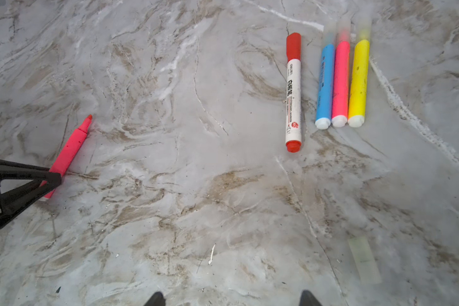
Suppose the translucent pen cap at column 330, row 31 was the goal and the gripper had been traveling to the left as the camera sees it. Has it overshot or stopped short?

Overshot.

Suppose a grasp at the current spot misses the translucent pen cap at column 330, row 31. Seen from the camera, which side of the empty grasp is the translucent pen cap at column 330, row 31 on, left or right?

Right.

